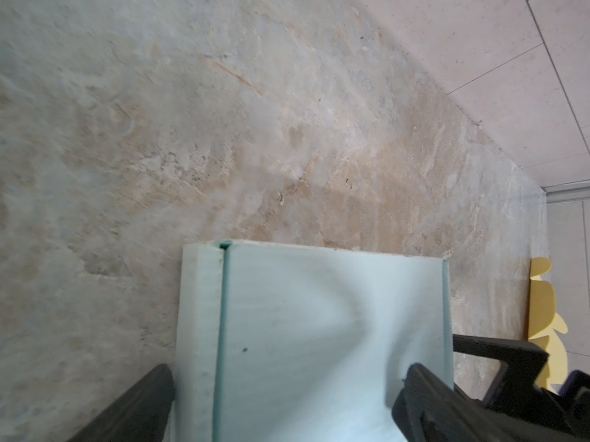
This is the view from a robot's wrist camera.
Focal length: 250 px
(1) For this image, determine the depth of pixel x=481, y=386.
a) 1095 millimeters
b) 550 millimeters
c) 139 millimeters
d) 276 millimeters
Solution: d
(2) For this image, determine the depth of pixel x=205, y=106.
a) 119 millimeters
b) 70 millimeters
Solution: a
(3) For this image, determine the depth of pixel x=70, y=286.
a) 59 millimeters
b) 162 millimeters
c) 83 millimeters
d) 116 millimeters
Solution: c
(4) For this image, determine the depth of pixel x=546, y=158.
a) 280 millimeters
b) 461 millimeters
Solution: b
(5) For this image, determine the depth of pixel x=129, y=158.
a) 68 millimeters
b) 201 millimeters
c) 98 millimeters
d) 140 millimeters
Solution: c
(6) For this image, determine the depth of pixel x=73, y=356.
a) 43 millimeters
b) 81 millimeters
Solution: b
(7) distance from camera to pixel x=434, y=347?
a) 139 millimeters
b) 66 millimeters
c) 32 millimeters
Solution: a
